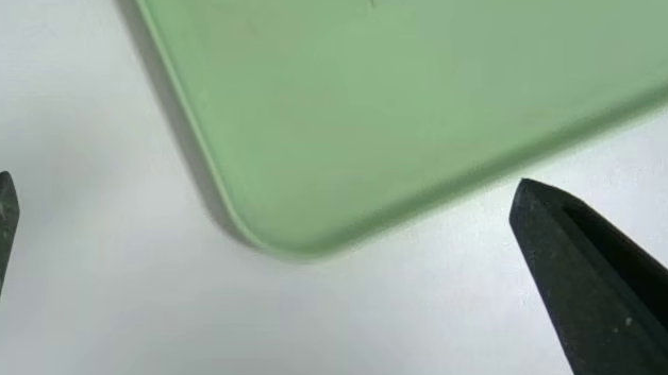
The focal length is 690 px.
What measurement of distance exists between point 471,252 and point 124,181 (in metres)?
0.150

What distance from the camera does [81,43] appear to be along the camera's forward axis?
26.6 cm

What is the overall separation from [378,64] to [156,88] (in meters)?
0.091

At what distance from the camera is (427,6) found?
296 mm

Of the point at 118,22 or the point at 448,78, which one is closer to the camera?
the point at 118,22

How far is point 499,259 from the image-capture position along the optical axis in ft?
1.015

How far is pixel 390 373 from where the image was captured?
300 millimetres

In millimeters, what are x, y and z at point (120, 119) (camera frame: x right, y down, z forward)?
(-87, -28, 270)

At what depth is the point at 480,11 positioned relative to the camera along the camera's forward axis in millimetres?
302

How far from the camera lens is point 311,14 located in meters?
0.285

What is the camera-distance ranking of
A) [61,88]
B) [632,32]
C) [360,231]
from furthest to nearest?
[632,32] → [360,231] → [61,88]

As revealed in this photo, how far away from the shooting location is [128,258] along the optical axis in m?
0.272

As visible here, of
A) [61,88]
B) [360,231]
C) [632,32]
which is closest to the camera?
[61,88]

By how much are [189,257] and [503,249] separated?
0.441 ft

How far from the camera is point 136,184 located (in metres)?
0.273

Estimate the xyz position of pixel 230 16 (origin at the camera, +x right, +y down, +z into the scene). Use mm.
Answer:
(-42, -69, 277)

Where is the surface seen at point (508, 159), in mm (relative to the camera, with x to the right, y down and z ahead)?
(72, -11, 307)

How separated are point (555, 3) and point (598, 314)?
23.1 cm

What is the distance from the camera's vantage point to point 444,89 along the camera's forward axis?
0.299m

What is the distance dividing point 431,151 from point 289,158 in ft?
0.196

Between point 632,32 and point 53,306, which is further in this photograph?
point 632,32

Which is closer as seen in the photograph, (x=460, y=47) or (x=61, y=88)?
(x=61, y=88)

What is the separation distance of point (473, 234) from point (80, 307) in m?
0.169
